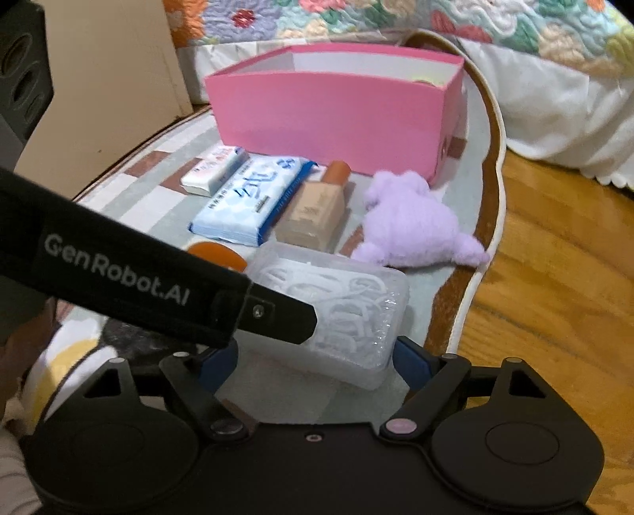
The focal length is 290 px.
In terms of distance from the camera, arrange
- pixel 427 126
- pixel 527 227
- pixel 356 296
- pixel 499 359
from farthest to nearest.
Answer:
pixel 527 227 > pixel 427 126 > pixel 499 359 > pixel 356 296

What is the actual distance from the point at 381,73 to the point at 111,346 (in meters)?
0.473

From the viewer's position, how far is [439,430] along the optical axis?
52mm

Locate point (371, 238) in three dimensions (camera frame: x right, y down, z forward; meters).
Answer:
(0.041, -0.025, 0.203)

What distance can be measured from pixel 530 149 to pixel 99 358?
1.804 ft

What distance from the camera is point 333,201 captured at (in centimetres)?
22.4

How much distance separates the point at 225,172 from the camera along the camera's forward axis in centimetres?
30.0

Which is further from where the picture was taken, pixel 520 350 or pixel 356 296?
pixel 520 350

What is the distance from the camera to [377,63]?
0.346m

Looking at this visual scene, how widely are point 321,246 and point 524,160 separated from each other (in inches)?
13.38

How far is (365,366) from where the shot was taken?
112mm

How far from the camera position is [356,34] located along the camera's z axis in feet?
1.282

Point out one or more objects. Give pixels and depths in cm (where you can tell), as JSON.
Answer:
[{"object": "quilted bed", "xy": [518, 29]}, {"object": "beige cabinet", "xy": [111, 79], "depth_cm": 33.5}, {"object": "open pink box", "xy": [337, 111], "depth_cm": 24.7}]

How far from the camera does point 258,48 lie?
450 mm

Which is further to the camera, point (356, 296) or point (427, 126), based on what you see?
point (427, 126)

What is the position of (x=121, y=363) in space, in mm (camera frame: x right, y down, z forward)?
(-60, 28, 75)

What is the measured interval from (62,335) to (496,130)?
55.9 cm

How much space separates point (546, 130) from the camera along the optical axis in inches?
10.35
